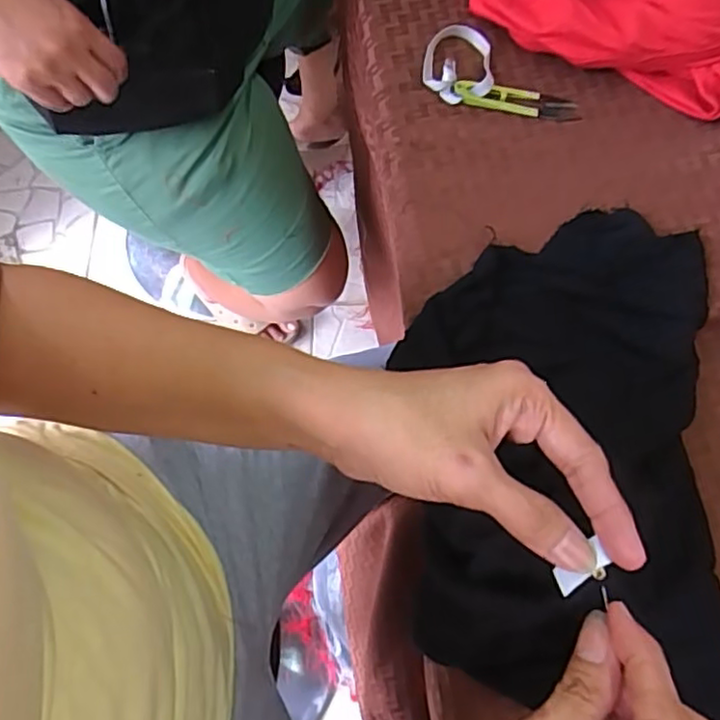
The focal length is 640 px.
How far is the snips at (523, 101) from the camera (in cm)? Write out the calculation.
Endpoints: (452, 89), (578, 113)
Physical size ≈ 10.0 cm
Apparent size = sqrt((578 - 452)^2 + (113 - 89)^2) = 128 px
Distance = focal length * physical size / apparent size = 640 * 10.0 / 128 = 50.0 cm
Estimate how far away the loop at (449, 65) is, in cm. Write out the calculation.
Endpoints: (454, 24), (454, 105)
Physical size ≈ 6.6 cm
Apparent size = 105 - 24 = 81 px
Distance = focal length * physical size / apparent size = 640 * 6.6 / 81 = 52.1 cm
